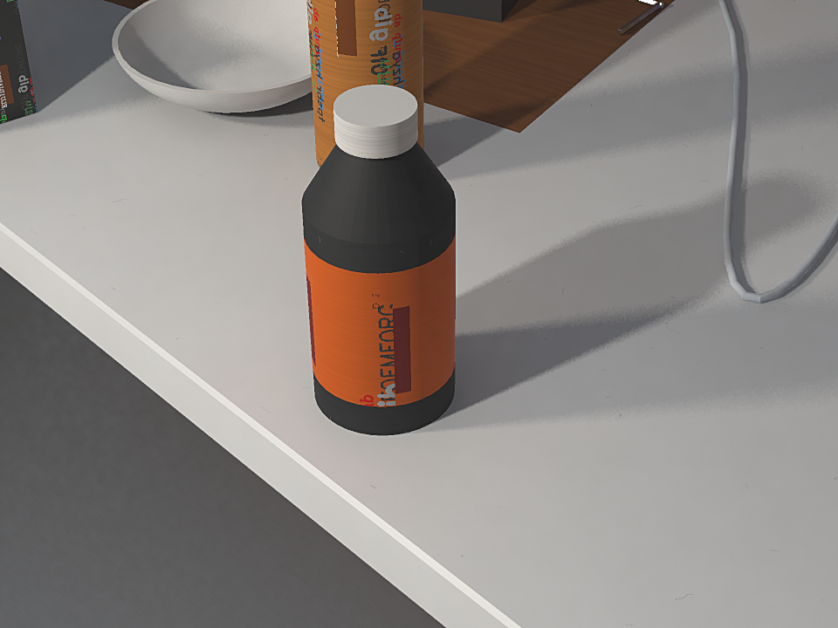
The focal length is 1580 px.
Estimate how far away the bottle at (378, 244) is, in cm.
62.5
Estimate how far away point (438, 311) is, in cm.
59.4
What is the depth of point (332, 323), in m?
0.592
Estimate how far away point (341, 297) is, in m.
0.581
